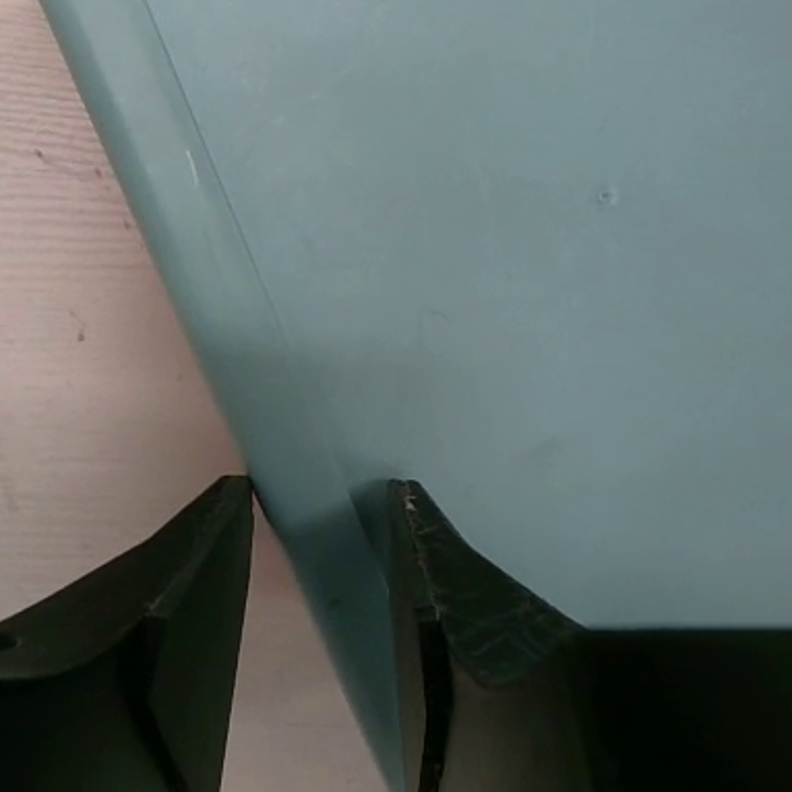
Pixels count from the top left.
> The teal drawer box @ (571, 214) — depth in millimeters? Leave out the unit.
149
> Sideways distance, fingertips to the teal drawer box in millimeters? Leave out the unit. Positive means right.
+46
